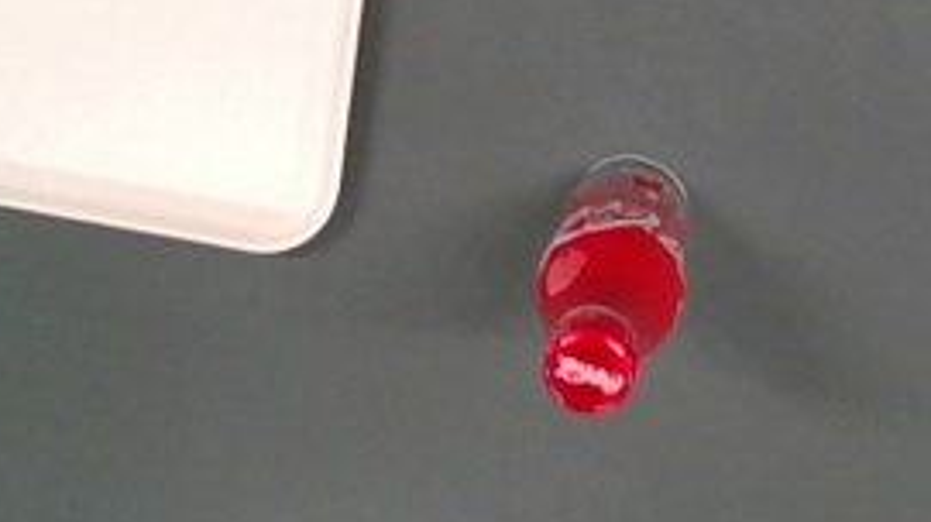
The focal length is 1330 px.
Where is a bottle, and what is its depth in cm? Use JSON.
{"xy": [616, 262], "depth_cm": 44.9}
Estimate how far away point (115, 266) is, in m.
0.589
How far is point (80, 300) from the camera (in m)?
0.593
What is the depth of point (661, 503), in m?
0.600
